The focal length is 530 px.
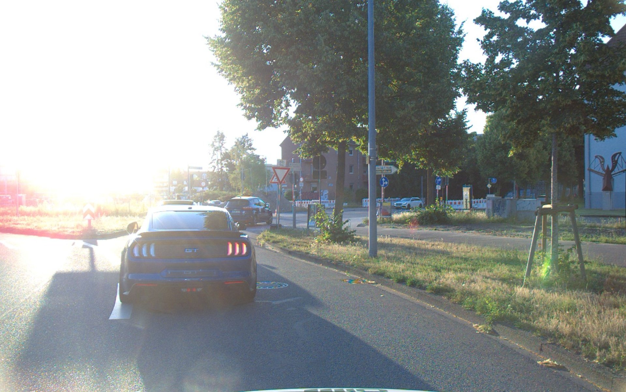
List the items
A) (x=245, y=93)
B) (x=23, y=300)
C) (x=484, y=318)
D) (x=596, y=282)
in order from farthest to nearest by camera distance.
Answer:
(x=245, y=93) → (x=596, y=282) → (x=23, y=300) → (x=484, y=318)

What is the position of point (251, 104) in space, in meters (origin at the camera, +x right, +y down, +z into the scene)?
(-2.07, -2.60, 16.31)

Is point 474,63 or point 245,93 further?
point 245,93

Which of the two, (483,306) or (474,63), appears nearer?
(483,306)

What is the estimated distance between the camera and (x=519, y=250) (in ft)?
44.0

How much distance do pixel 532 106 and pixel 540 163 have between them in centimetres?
6830

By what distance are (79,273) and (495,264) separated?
839 centimetres

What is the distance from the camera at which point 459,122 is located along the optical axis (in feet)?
86.2

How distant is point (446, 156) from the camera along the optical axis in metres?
26.9

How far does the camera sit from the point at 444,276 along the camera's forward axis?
932cm

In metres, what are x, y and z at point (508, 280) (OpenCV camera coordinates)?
(3.16, 1.38, 8.76)

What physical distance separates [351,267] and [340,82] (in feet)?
17.3

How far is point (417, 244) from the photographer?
51.1 ft

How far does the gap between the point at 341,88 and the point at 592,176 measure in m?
39.6

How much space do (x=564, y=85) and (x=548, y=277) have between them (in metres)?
2.92

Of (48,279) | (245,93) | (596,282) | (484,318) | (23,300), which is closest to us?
(484,318)

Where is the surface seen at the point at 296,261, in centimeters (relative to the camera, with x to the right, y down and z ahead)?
(-54, 162, 1301)

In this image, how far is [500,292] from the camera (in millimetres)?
7556

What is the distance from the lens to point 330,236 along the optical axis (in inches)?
680

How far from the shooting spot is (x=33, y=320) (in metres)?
6.48

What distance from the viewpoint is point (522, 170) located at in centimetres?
6106

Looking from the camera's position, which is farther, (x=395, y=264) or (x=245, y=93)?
(x=245, y=93)

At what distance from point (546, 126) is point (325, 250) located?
7.65 meters
